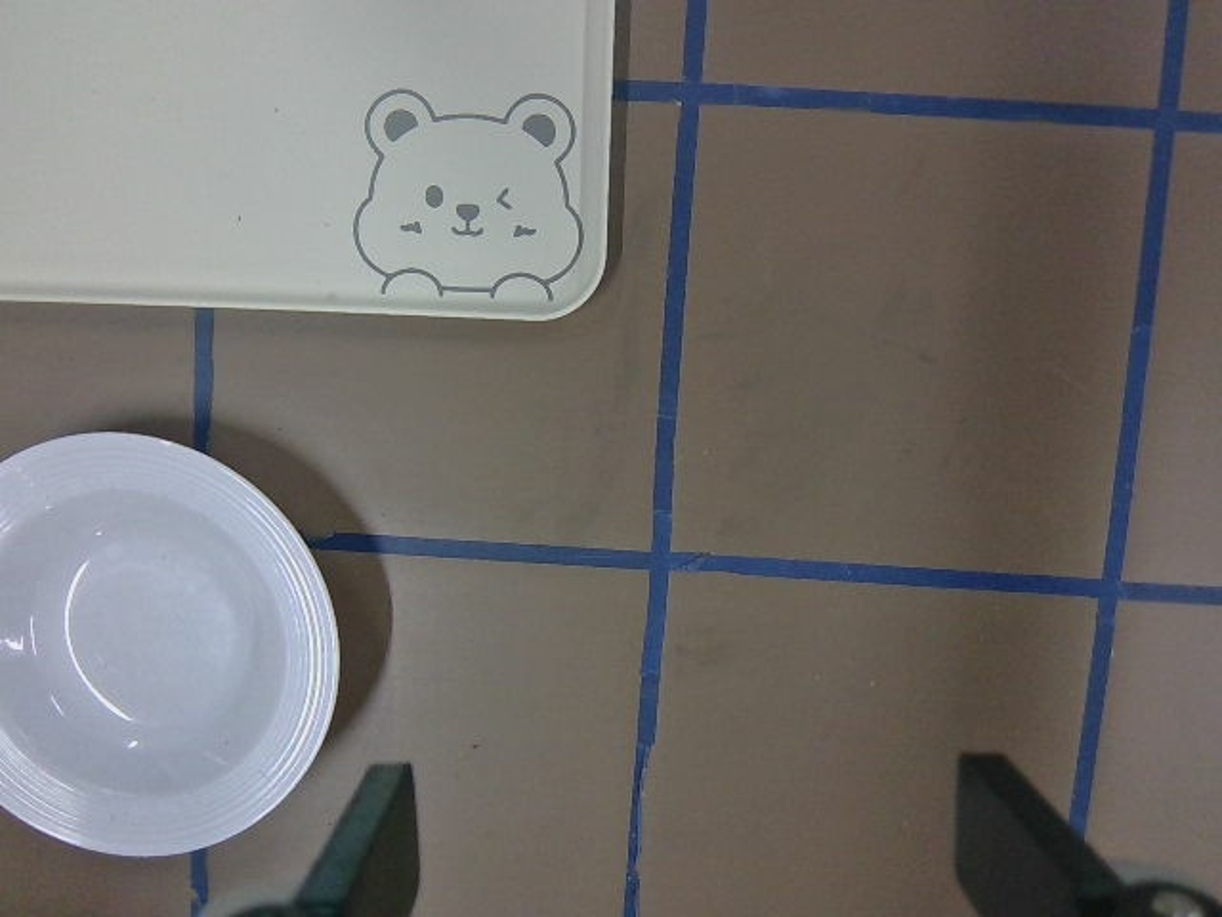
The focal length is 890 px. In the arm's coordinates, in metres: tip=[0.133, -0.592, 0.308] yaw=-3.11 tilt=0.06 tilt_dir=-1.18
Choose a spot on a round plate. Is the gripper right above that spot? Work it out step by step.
Round plate: pixel (172, 648)
Spot straight below the gripper: (653, 537)
Gap right in the image ≈ -0.258 m
Gap up in the image ≈ -0.053 m
Image right, in the arm's axes = (cos(yaw), sin(yaw)) = (cos(-3.11), sin(-3.11)) = (-1.000, -0.032)
Image up, in the arm's axes = (-sin(yaw), cos(yaw)) = (0.032, -1.000)
Move = gap right × image right + gap up × image up = -0.258 × (-1.000, -0.032) + (-0.053) × (0.032, -1.000) = (0.256, 0.061) m
New position = tip + move = (0.133, -0.592) + (0.256, 0.061) = (0.389, -0.531) m
Distance to move = √(0.256² + 0.061²) = 0.263 m
Lined up (within 0.02 m)? 0.263 ≥ 0.02, so no
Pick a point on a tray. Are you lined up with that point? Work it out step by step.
Tray: pixel (270, 153)
Spot straight below the gripper: (653, 537)
Gap right in the image ≈ -0.187 m
Gap up in the image ≈ 0.201 m
Image right, in the arm's axes = (cos(yaw), sin(yaw)) = (cos(-3.11), sin(-3.11)) = (-1.000, -0.032)
Image up, in the arm's axes = (-sin(yaw), cos(yaw)) = (0.032, -1.000)
Move = gap right × image right + gap up × image up = -0.187 × (-1.000, -0.032) + 0.201 × (0.032, -1.000) = (0.193, -0.195) m
New position = tip + move = (0.133, -0.592) + (0.193, -0.195) = (0.326, -0.787) m
Distance to move = √(0.193² + (-0.195)²) = 0.274 m
Lined up (within 0.02 m)? 0.274 ≥ 0.02, so no
